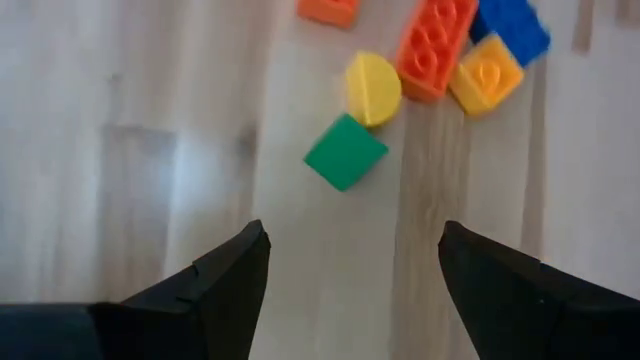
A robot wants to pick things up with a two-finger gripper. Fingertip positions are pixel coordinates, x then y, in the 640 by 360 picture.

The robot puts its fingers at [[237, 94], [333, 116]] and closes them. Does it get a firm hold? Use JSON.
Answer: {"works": false, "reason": "finger_hits_object"}

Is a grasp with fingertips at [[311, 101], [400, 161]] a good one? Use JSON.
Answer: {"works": true}

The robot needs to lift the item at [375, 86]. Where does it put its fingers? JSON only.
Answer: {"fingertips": [[314, 109], [394, 151]]}

